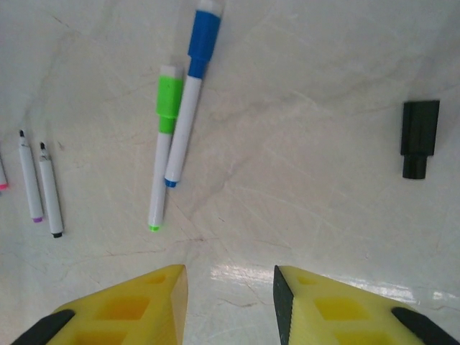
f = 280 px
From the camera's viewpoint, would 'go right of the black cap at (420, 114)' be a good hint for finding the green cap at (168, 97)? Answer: No
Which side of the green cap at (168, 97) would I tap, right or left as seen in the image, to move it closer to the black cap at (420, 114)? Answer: Left
